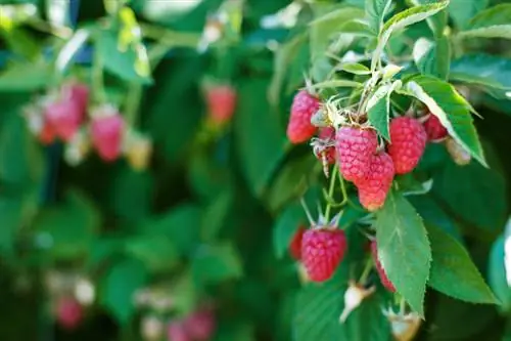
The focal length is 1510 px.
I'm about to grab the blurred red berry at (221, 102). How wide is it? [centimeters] 1.7 cm
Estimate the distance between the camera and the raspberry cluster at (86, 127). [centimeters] 91.9 cm
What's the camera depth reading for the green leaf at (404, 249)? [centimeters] 58.8 cm
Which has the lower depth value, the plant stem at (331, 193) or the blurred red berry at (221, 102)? The plant stem
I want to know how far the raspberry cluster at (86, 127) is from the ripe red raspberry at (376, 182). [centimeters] 37.7 cm
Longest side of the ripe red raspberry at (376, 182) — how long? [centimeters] 2.3 cm
